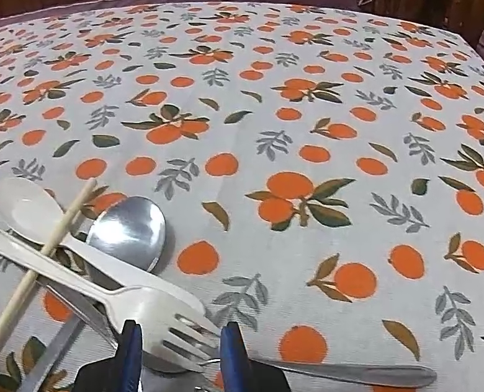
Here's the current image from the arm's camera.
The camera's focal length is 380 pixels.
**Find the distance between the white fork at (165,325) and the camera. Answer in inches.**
Approx. 5.5 inches.

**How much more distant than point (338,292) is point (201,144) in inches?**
Approx. 3.3 inches.

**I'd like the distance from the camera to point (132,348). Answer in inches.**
Approx. 3.8 inches.

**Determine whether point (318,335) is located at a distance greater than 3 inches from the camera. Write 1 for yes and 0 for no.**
1

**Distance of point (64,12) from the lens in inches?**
Approx. 40.0 inches.

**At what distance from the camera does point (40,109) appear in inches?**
Approx. 12.3 inches.

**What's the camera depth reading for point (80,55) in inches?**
Approx. 15.9 inches.

